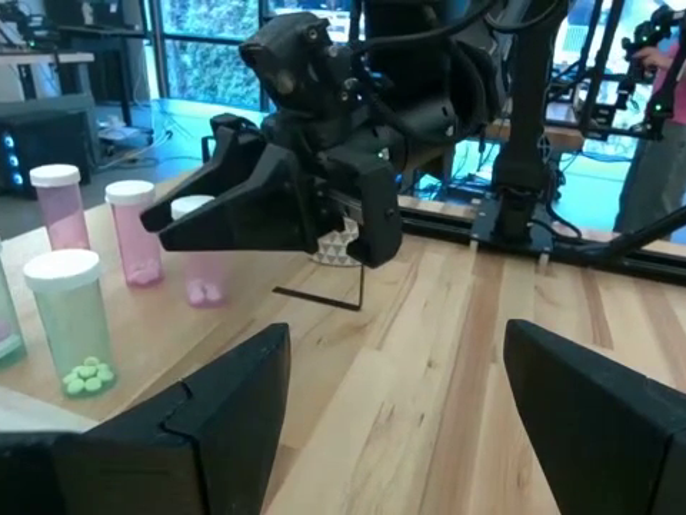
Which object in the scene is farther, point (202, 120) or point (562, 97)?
point (202, 120)

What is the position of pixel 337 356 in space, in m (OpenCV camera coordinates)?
(-0.005, 0.101, 0.472)

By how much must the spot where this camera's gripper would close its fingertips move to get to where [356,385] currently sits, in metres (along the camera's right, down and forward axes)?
(0.000, 0.101, 0.326)

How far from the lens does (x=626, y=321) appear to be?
0.56m

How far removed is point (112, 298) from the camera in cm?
27.9

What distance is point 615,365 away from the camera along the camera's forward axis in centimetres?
7.7

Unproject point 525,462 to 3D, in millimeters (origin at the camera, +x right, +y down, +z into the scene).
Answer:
(146, 165, 364)

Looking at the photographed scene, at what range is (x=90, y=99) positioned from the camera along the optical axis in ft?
10.78

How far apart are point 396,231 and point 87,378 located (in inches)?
6.17

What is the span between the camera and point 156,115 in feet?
14.20

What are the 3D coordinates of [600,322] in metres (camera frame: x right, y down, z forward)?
(0.318, 0.080, 0.559)

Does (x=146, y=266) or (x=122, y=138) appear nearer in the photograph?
(x=146, y=266)

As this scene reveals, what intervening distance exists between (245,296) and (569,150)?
71.55 inches

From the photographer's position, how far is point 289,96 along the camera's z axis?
0.850ft

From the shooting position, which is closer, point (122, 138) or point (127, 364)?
point (127, 364)

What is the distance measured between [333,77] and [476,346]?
0.35m

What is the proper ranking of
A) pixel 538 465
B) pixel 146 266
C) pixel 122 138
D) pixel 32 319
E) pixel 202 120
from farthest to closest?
pixel 202 120 > pixel 122 138 > pixel 538 465 > pixel 146 266 > pixel 32 319

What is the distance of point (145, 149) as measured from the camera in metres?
3.83

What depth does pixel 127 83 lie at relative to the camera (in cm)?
379.8

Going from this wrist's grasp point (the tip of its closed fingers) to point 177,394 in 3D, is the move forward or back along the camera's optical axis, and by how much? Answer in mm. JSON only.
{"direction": "back", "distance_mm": 38}

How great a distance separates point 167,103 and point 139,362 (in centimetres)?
495.1

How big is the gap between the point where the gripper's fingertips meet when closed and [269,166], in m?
0.16

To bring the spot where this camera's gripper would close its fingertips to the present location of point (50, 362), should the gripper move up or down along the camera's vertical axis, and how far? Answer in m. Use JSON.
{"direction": "down", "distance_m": 0.030}

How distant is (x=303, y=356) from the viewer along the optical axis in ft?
1.54

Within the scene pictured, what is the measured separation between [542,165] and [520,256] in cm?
14.7

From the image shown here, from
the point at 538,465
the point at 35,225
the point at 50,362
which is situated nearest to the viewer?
the point at 50,362

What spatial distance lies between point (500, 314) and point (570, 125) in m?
1.64
